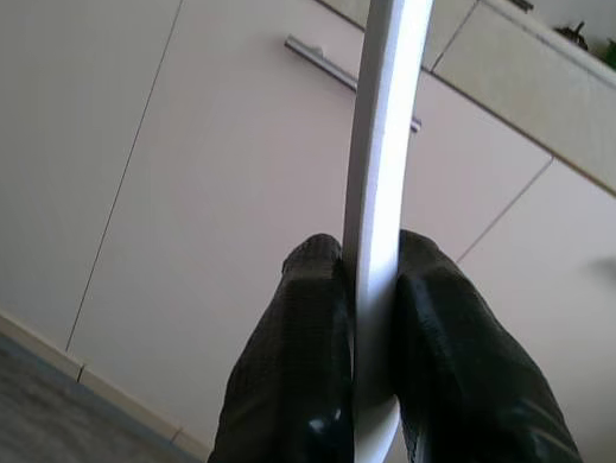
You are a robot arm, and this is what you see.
Between the surface at (120, 239) and the surface at (223, 129), the one lying at greater depth is the surface at (120, 239).
Along the camera's viewing axis, the surface at (96, 170) is 61.7 cm out.
Going straight from the surface at (120, 239) to the surface at (223, 129) covers 25.0 cm.
The Euclidean distance from the surface at (99, 226) to the surface at (378, 456) measures 65.6 cm.
